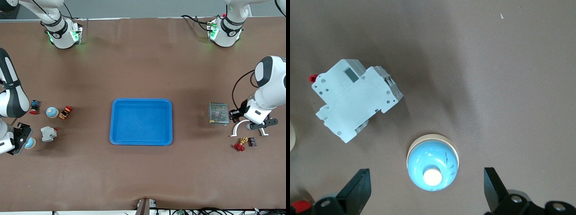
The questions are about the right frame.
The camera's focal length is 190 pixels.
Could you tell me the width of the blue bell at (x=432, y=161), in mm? 60 millimetres
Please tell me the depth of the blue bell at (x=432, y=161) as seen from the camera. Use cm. 20.8 centimetres
